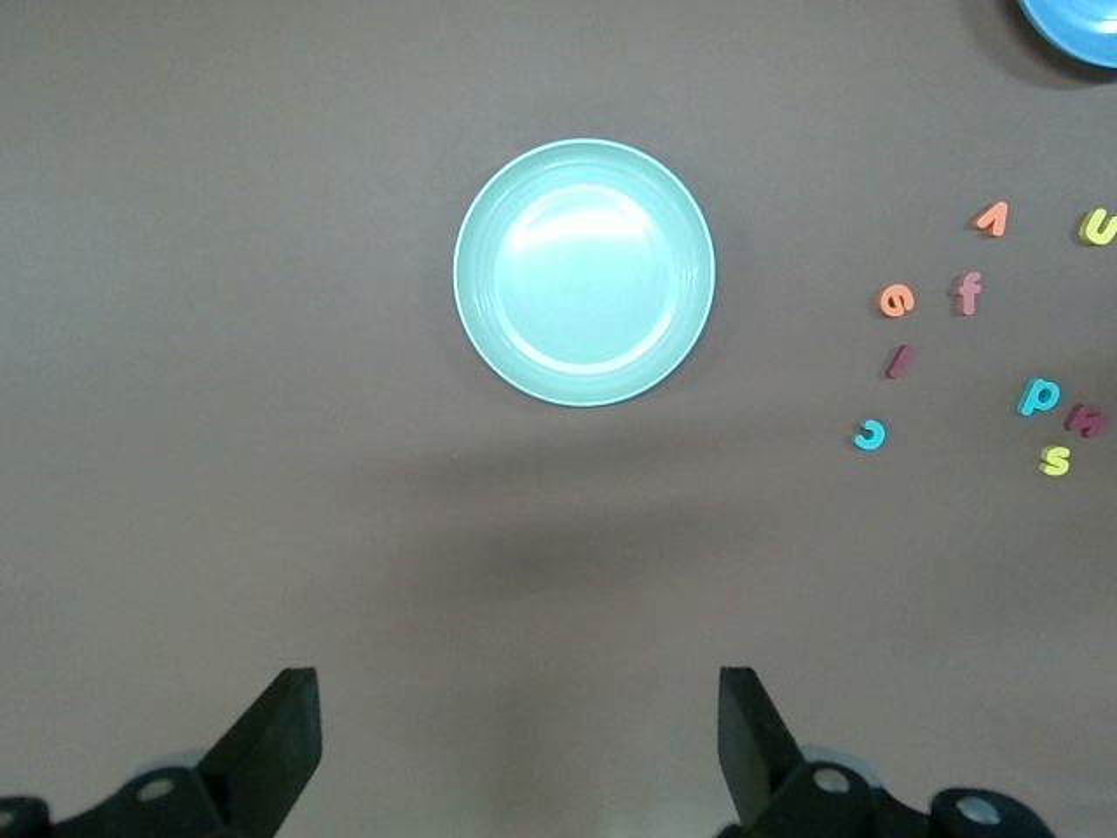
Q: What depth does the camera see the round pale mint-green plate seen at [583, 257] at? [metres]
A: 0.525 m
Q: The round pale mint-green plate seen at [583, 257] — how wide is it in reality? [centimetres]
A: 19.6 cm
